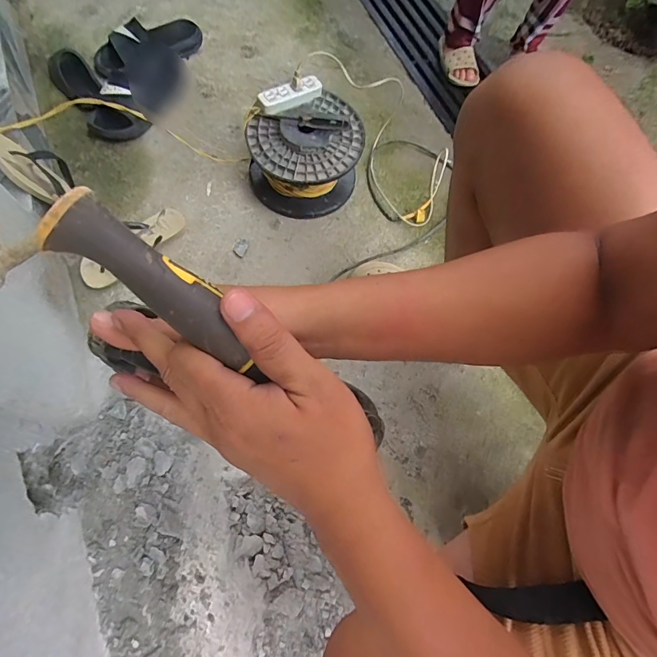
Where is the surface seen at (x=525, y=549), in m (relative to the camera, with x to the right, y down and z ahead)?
(0.199, 0.224, 0.412)

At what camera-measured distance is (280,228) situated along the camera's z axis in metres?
0.878

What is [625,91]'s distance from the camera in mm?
1140

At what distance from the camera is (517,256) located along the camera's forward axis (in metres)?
0.298

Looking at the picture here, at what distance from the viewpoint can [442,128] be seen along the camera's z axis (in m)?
1.016

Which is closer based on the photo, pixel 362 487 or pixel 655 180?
pixel 362 487

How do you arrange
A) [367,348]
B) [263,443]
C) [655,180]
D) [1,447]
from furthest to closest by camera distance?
[1,447], [655,180], [367,348], [263,443]

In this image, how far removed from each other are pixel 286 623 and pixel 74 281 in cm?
71.0

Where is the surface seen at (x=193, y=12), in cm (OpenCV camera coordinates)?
(-35.4, -83.1, 105.6)

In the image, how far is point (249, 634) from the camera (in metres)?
0.614

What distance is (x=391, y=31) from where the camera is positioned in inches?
43.38

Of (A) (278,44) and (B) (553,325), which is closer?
(B) (553,325)

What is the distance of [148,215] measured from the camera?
2.798ft

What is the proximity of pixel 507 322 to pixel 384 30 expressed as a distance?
1.147 metres

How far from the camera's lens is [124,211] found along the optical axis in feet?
2.781

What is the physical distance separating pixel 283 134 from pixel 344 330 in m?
0.664

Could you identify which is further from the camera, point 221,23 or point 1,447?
point 221,23

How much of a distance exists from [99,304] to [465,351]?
0.719m

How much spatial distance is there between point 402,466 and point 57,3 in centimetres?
139.1

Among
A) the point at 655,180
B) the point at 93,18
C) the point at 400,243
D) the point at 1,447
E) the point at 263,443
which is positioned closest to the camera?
the point at 263,443

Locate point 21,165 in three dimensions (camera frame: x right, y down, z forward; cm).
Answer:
(-51.9, -27.6, 67.6)

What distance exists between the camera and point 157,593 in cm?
61.4

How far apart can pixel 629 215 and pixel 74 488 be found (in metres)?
0.815
